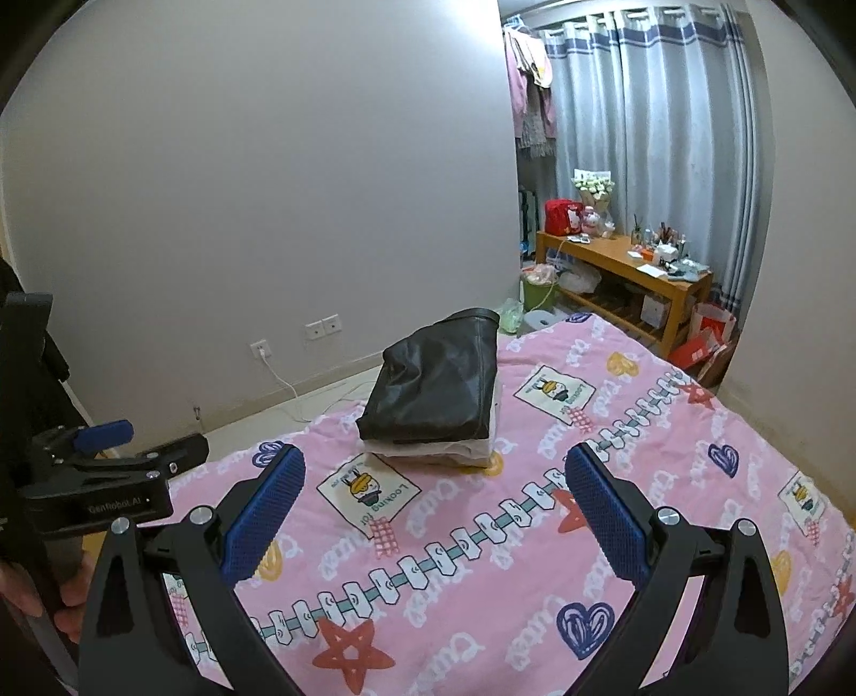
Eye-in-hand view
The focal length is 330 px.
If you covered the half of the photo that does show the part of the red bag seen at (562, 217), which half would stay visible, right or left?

Left.

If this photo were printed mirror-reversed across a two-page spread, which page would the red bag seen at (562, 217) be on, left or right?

Left.

